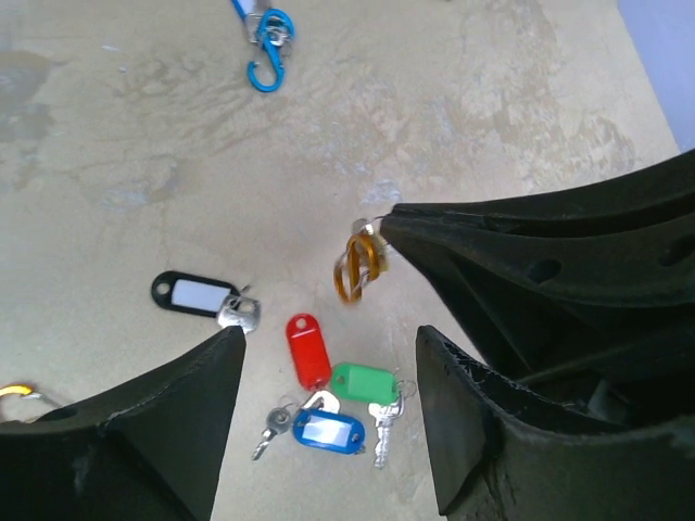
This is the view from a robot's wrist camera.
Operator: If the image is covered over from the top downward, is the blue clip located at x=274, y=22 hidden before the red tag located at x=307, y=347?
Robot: yes
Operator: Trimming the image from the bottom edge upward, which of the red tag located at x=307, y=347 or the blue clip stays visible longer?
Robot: the blue clip
